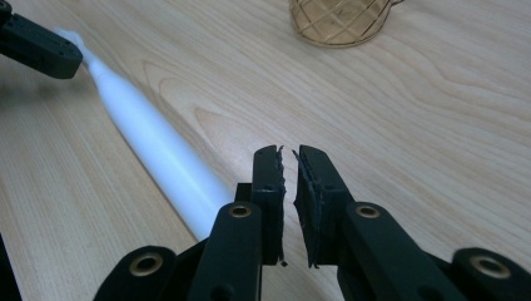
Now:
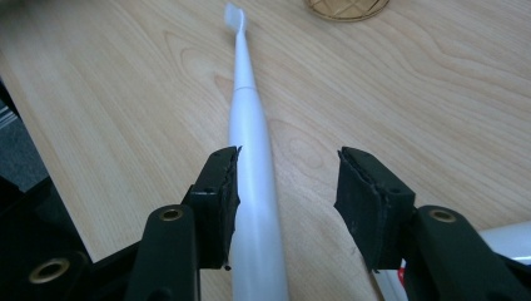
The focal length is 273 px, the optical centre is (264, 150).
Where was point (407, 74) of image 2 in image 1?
[409, 103]
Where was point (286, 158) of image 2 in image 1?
hidden
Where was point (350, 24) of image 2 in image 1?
[342, 50]
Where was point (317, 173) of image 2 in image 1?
hidden
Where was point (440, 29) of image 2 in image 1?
[440, 54]
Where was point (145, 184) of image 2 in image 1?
[109, 237]
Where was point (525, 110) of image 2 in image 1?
out of view
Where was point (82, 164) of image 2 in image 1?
[37, 213]
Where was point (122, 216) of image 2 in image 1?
[78, 278]
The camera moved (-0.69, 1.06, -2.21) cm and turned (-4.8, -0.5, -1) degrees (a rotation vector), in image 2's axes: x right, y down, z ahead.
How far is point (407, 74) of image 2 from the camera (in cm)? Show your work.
Same point in image 1: (409, 103)
Lens distortion: small
Corrected for the turn = (409, 103) rotated by (4.8, 0.5, 1) degrees = (416, 81)
Disparity in x = 416 - 407 = 9 px, too small to triangulate
Estimated depth ~ 17.8 cm
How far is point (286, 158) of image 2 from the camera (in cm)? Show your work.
Same point in image 1: hidden, so can't triangulate
Estimated depth ~ 16.3 cm
